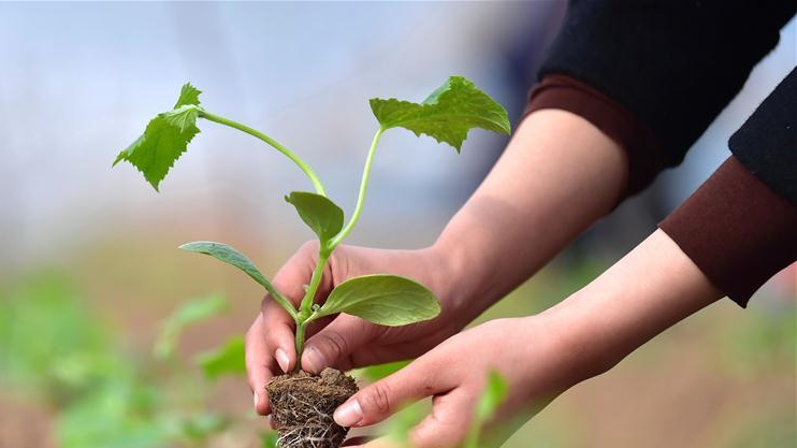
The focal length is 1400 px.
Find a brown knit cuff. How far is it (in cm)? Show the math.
Pixel: (606, 123)
Endpoints: (542, 77), (662, 169)
Apparent size = √((662 - 542)² + (169 - 77)²) = 151 px
Real size ≈ 9.1 cm
Distance from the camera = focal length × real size / apparent size = 1400 × 9.1 / 151 = 84.4 cm
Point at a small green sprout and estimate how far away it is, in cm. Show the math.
Pixel: (319, 208)
Endpoints: (113, 163), (509, 131)
Apparent size = √((509 - 113)² + (163 - 131)²) = 397 px
Real size ≈ 20.6 cm
Distance from the camera = focal length × real size / apparent size = 1400 × 20.6 / 397 = 72.6 cm
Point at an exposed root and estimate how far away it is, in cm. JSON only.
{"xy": [308, 410], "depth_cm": 74.2}
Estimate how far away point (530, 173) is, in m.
0.830
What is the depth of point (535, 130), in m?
0.845
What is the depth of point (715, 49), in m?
0.836
